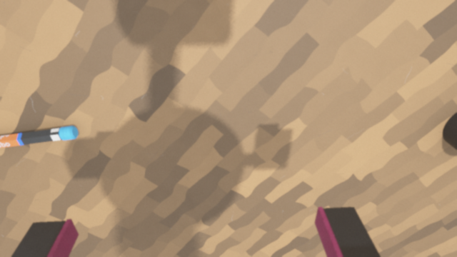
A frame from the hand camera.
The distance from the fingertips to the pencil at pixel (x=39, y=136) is 14.7 cm.
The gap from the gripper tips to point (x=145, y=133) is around 11.5 cm.
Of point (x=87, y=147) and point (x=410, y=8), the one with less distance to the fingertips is point (x=87, y=147).
